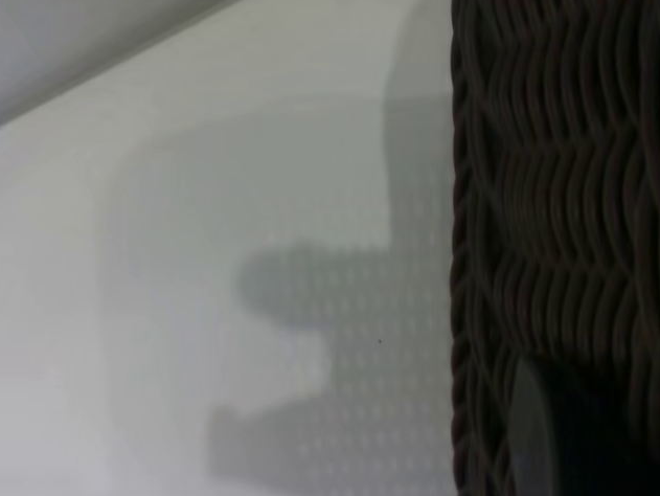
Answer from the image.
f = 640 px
**Question:** Tell me: the point at x=383, y=471 or the point at x=77, y=69, which is nearer the camera?
**Answer:** the point at x=383, y=471

**Question:** Where along the depth axis is the point at x=342, y=408, counting from the camera? Roughly is fine.
**Answer:** about 257 millimetres

**Question:** Depth reading at the point at x=127, y=122? Roughly is fine.
**Answer:** about 283 millimetres

**Question:** From the camera, how far is the point at x=308, y=178? Roughly is fine.
**Answer:** about 274 millimetres

